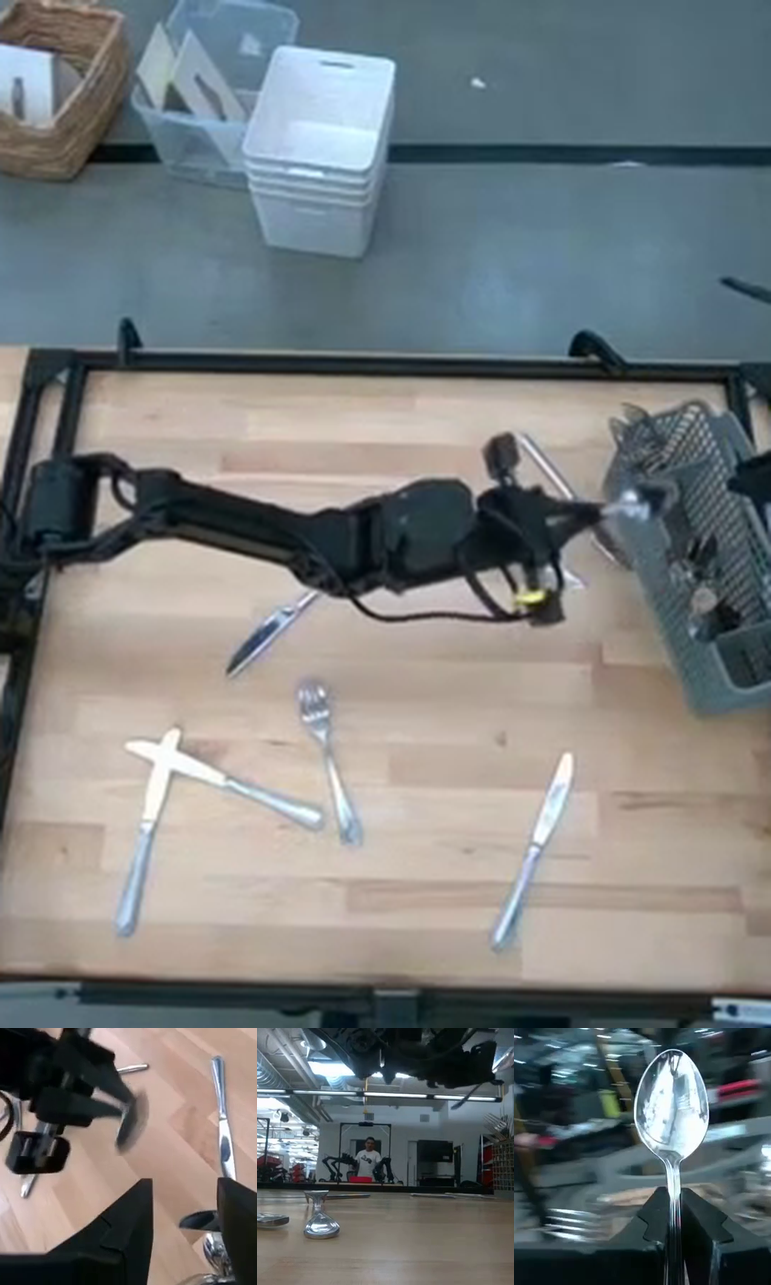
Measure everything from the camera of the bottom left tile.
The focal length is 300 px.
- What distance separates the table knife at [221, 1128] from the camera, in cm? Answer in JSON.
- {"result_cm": 42.5}
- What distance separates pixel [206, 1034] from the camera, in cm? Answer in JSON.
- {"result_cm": 48.5}
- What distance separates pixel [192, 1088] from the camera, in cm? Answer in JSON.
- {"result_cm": 46.9}
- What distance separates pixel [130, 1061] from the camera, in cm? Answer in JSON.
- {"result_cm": 55.3}
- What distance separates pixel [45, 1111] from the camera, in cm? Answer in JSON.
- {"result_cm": 24.1}
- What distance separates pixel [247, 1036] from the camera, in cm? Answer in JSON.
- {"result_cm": 44.4}
